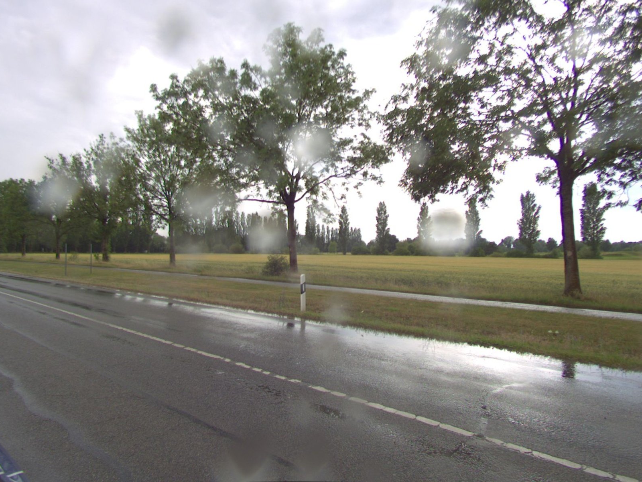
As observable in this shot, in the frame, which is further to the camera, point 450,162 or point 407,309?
point 450,162

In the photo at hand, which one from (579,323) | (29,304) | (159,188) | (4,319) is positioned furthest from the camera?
(159,188)

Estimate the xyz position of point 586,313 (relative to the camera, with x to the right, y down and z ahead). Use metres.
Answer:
(6.55, 1.75, 10.28)

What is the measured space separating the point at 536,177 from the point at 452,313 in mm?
11715

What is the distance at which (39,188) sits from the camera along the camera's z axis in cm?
4724

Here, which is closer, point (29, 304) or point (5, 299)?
point (29, 304)

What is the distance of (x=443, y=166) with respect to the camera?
13149 millimetres

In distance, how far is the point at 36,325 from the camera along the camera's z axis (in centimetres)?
736

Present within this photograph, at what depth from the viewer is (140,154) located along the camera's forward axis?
1336 inches

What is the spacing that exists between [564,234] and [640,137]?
468 centimetres

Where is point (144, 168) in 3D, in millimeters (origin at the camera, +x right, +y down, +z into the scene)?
(-15294, -6051, 33821)

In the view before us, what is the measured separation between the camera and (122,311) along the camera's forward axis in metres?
9.74

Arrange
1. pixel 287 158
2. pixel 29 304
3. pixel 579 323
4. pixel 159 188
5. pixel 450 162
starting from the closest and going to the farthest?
1. pixel 579 323
2. pixel 29 304
3. pixel 450 162
4. pixel 287 158
5. pixel 159 188

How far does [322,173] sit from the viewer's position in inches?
965

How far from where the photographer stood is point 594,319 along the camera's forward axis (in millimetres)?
9374

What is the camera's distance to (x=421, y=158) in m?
12.1

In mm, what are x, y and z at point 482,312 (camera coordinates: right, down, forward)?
(4086, 1755, 10406)

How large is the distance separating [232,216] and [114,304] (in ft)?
54.6

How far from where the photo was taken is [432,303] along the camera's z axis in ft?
39.1

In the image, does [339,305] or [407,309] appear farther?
[339,305]

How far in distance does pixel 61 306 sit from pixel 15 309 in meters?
1.00

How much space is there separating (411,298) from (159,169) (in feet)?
78.5

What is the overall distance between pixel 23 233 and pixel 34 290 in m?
53.1
